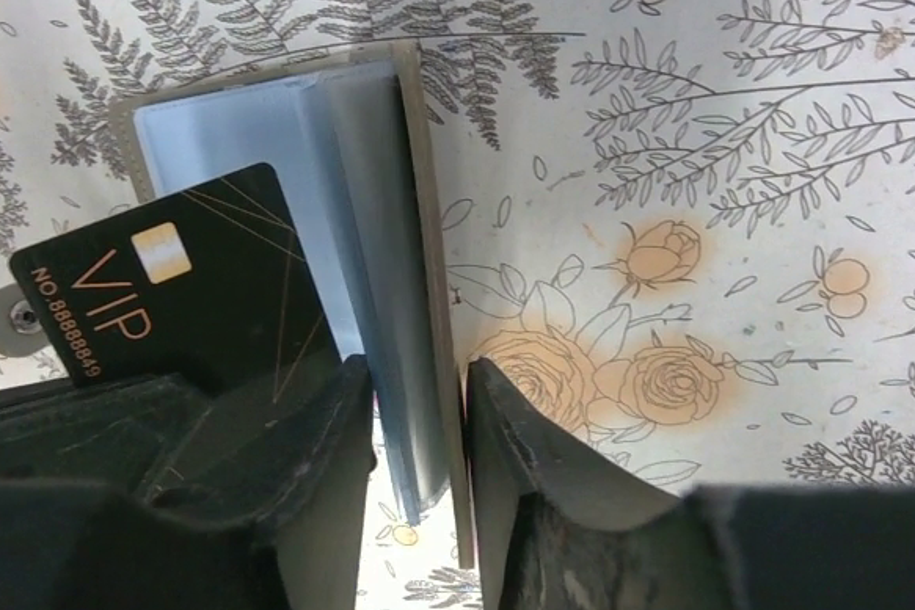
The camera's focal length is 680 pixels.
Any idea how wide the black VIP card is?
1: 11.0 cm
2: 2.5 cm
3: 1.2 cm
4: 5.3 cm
4
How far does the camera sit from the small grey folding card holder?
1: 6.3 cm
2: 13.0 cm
2
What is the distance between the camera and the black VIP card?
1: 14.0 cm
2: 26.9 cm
1
